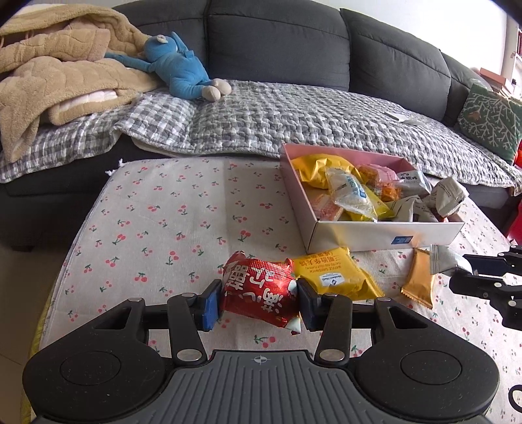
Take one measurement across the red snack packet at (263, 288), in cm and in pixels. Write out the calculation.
Actual size ≈ 3.2 cm
Edges: (258, 319), (268, 261)
Size in the image = √((268 - 258)² + (319 - 261)²) = 59 px
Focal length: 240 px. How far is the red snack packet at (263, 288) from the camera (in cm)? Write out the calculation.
Distance = focal length · actual size / size in the image = 240 · 3.2 / 59 = 13.0 cm
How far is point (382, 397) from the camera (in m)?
0.042
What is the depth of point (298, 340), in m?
0.195
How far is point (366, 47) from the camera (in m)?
0.743
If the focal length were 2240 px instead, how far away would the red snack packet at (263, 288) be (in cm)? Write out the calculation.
Distance = focal length · actual size / size in the image = 2240 · 3.2 / 59 = 121.5 cm
